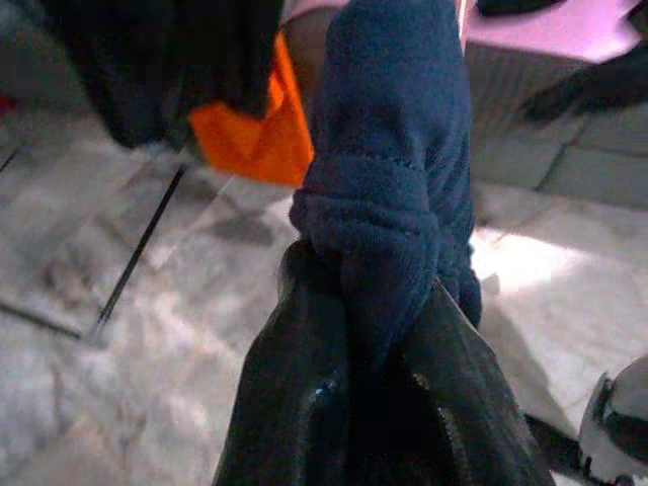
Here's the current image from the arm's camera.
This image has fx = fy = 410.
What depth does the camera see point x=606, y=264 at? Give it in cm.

89.0 centimetres

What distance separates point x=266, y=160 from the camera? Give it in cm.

92.2 centimetres

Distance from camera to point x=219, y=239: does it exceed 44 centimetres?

yes

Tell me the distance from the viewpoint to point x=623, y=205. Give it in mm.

918 millimetres

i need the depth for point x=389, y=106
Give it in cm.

7.0 centimetres

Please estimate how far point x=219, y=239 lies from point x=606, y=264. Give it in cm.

89.0 centimetres

